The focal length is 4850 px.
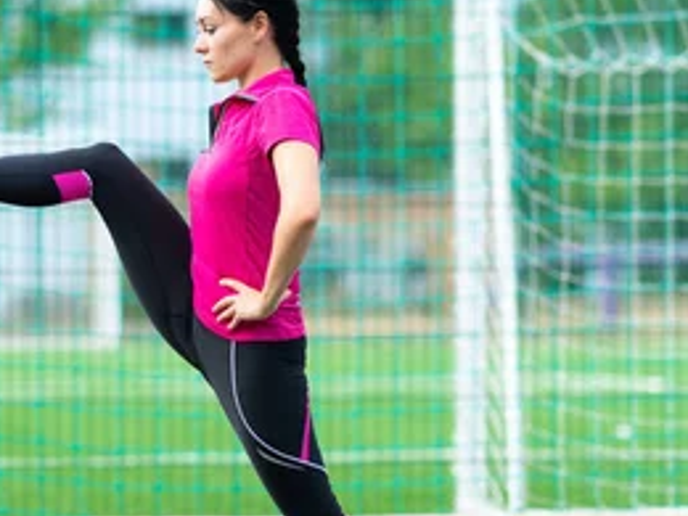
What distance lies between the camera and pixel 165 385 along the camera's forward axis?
44757mm

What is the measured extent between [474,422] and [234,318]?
8.37 metres

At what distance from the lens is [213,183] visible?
11261mm

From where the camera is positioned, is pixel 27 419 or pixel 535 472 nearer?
pixel 535 472

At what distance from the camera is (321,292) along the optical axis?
150 feet

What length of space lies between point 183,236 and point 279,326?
380 mm

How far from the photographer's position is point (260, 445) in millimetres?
11255

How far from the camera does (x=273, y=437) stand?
11.3 meters

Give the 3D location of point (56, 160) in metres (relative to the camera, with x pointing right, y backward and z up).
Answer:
(-0.65, -10.94, 0.22)

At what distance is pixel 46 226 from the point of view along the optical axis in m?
44.9

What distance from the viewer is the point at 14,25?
125 feet

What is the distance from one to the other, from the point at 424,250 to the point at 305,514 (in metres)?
21.8

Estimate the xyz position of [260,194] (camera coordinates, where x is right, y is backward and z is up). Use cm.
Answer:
(-19, -1128, 15)

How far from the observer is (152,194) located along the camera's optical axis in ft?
37.2

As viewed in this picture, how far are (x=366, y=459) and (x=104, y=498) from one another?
5248 millimetres

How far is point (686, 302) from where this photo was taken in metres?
45.4

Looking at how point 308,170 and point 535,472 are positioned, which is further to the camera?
point 535,472

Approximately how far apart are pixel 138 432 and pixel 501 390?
57.2 ft

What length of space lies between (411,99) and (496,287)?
15.7 ft

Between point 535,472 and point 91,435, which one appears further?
point 91,435

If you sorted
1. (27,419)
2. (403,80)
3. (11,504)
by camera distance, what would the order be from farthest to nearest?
(27,419) > (11,504) > (403,80)

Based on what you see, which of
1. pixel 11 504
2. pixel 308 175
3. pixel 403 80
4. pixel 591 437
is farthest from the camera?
pixel 591 437

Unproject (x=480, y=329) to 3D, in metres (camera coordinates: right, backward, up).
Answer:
(0.56, -19.78, -0.29)
